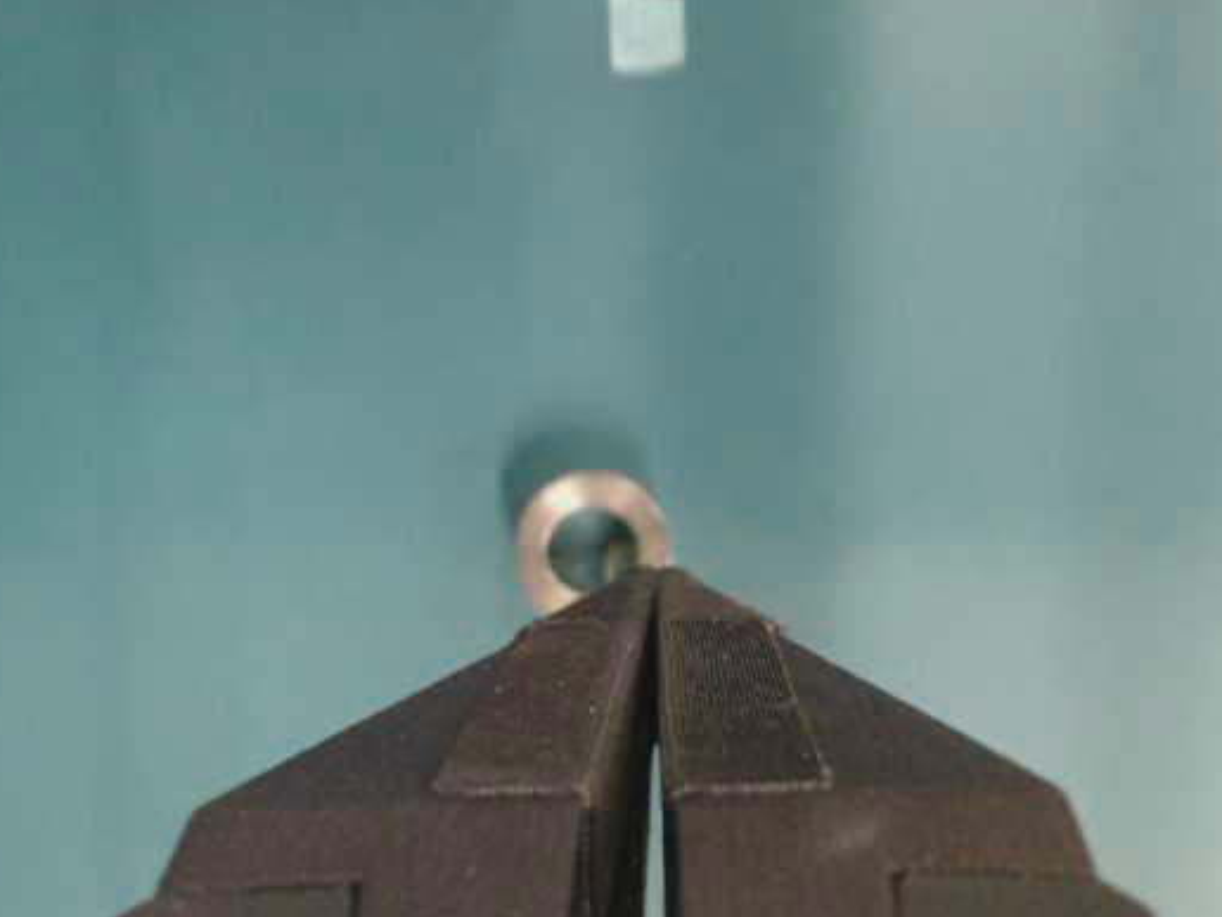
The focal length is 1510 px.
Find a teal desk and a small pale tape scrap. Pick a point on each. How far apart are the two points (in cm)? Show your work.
Teal desk: pixel (1104, 406), depth ≈ 23.3 cm
Small pale tape scrap: pixel (645, 29), depth ≈ 22.2 cm
Difference in the image plane ≈ 8.9 cm
Depth difference = 23.3 − 22.2 = 1.1 cm
Distance = √(difference in the image plane² + depth difference²) = √(8.9² + 1.1²) = 9.0 cm
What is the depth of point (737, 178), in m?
0.226
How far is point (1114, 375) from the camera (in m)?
0.232
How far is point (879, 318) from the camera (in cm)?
23.0
